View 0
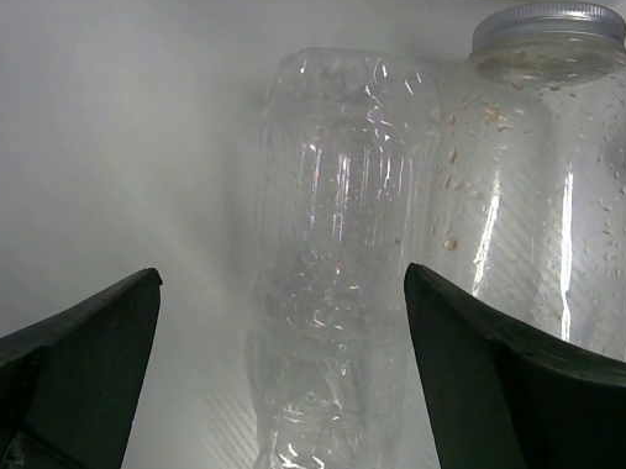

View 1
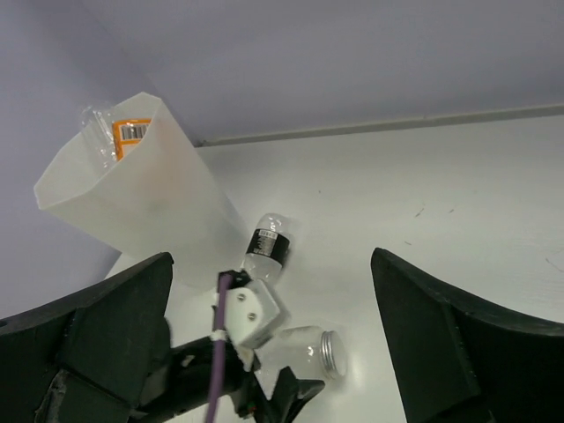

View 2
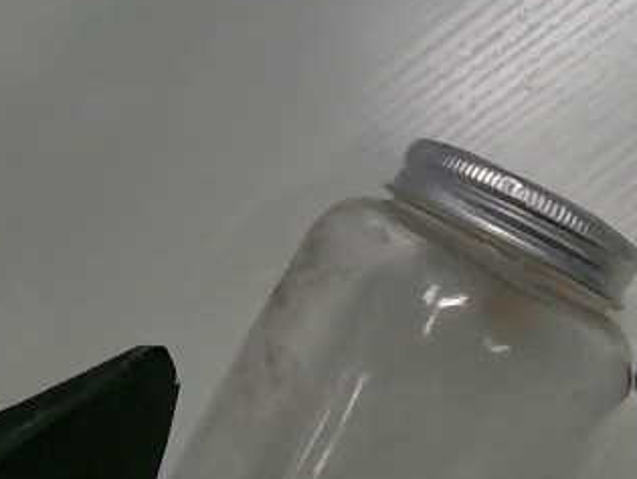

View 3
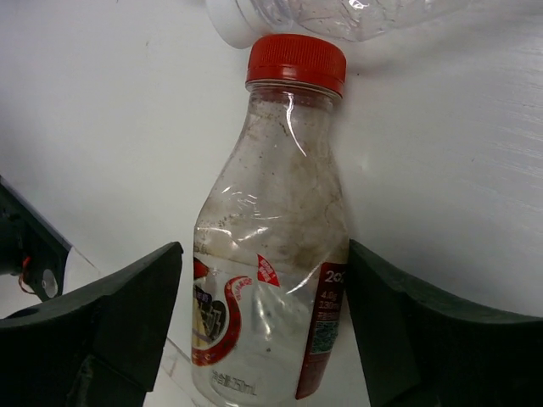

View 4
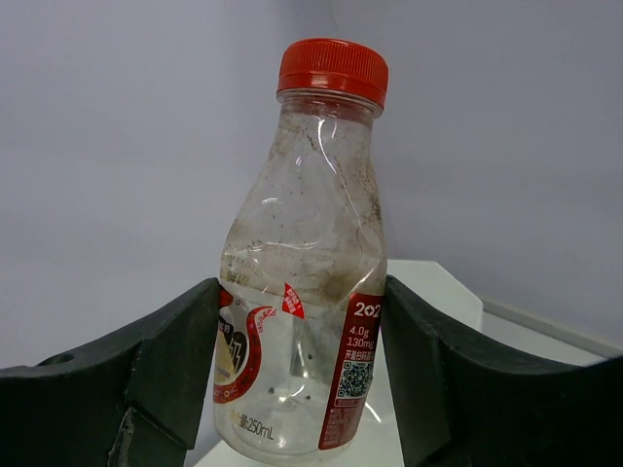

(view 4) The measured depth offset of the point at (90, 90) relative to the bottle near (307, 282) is 32.0 centimeters.
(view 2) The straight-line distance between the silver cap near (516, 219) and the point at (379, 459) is 7.4 centimeters.
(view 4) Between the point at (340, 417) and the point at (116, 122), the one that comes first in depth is the point at (340, 417).
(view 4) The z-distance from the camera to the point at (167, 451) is 9.4 centimeters.
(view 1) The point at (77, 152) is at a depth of 54.5 centimeters.
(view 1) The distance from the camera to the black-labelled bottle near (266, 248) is 53.8 centimeters.
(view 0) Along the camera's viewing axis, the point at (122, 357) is 11.8 centimeters out.
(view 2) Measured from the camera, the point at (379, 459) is 18.6 centimeters away.
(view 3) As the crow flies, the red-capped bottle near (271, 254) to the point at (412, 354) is 5.2 centimeters.
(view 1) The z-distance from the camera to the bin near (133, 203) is 43.2 centimeters.
